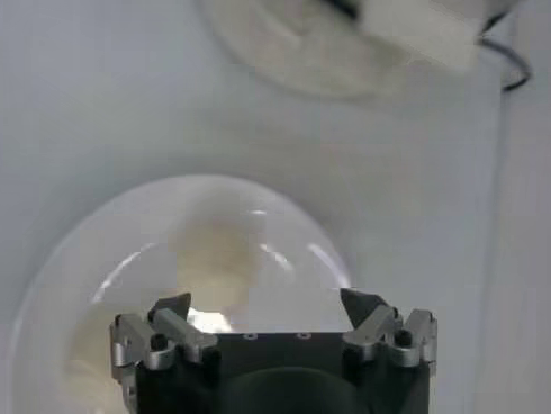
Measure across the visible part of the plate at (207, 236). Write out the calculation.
Real size ≈ 29.3 cm
Opposite edges: (13, 343), (321, 229)
Apparent size = √((321 - 13)² + (343 - 229)²) = 328 px
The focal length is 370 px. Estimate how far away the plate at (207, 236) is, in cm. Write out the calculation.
Distance = focal length × real size / apparent size = 370 × 29.3 / 328 = 33.1 cm
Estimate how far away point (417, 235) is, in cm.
45.1
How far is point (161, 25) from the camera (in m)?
0.362
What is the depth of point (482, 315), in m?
0.471
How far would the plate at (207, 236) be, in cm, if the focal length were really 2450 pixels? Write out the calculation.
Distance = focal length × real size / apparent size = 2450 × 29.3 / 328 = 218.9 cm
